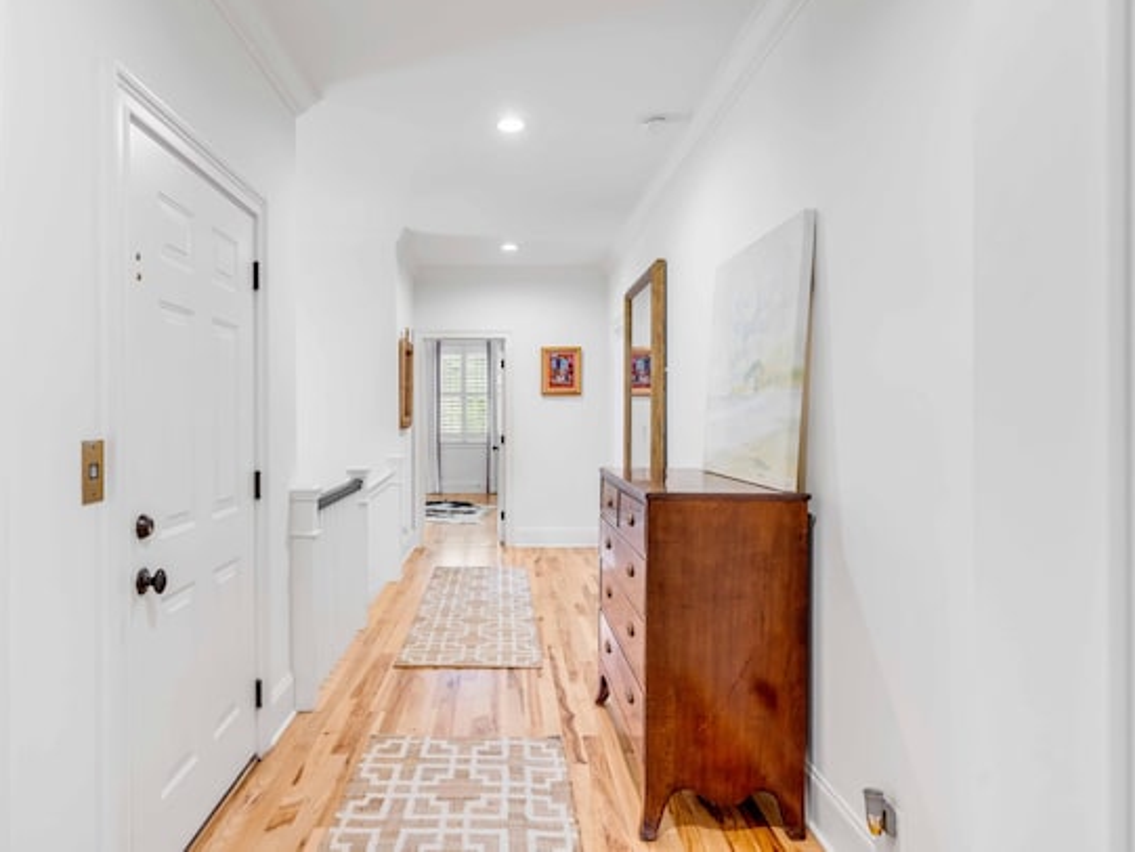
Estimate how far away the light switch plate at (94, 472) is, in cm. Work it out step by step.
Opposite edges: (92, 439), (93, 504)
True size ≈ 13.6 cm
Apparent size = sqrt((93 - 92)^2 + (504 - 439)^2) = 65 px
Focal length ≈ 690 px
Depth = focal length * true size / apparent size = 690 * 13.6 / 65 = 144.4 cm
